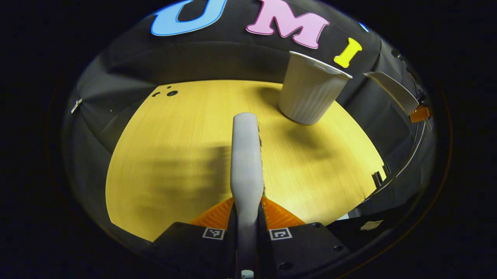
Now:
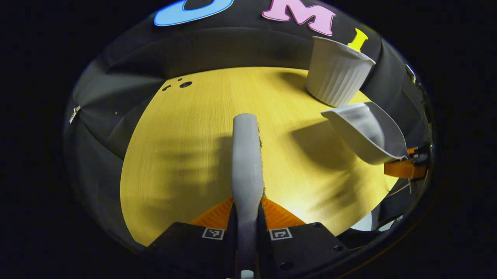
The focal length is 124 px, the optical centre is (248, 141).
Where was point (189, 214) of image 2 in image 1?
[155, 202]
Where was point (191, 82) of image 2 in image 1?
[177, 91]
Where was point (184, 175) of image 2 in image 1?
[156, 172]
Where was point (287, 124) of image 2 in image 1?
hidden
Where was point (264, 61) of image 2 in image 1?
[247, 75]
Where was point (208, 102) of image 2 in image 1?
[185, 114]
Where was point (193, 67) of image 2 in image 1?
[181, 76]
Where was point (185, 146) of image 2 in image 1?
[160, 150]
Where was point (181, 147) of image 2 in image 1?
[157, 150]
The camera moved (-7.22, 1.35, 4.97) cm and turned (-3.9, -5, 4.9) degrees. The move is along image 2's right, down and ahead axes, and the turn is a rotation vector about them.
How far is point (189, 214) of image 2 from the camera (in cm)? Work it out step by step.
Match in image 1: (155, 202)
Lens distortion: too large to triangulate
Depth by eye ≈ 15.5 cm
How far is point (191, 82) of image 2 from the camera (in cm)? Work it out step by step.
Match in image 1: (177, 91)
Lens distortion: too large to triangulate
Depth by eye ≈ 41.8 cm
